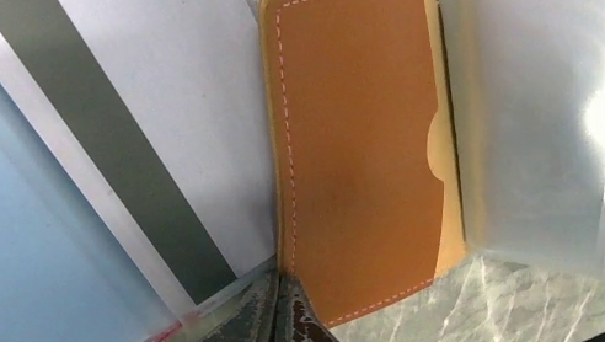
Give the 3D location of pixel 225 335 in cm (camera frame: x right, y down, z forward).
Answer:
(-1.4, 3.0, 9.6)

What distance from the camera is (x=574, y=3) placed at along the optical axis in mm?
141

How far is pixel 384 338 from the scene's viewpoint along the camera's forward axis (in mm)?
190

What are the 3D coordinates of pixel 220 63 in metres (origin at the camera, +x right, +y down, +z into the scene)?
(-0.020, -0.026, 0.131)

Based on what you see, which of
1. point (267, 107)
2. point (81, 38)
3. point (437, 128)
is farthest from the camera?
point (437, 128)

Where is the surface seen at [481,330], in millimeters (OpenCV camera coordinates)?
(74, 66, 214)

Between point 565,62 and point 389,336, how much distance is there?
0.108 m

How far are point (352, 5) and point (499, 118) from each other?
5.7 centimetres

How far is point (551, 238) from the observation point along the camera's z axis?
0.534 feet

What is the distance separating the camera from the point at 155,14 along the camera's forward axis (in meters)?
0.122

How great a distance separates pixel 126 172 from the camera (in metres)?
0.124

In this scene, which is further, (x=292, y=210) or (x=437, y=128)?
(x=437, y=128)

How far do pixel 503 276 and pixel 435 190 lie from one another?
0.070 m

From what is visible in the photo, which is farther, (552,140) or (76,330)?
(552,140)

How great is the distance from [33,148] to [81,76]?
19mm

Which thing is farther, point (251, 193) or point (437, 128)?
point (437, 128)

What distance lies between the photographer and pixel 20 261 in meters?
0.121

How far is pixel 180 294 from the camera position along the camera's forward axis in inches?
5.44

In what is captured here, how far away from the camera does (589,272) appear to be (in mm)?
159

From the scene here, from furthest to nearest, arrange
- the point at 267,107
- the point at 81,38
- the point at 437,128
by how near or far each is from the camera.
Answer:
the point at 437,128, the point at 267,107, the point at 81,38

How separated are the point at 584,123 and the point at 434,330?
0.315 ft

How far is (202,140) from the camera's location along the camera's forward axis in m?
0.131

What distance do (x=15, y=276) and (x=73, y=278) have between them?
0.042 ft
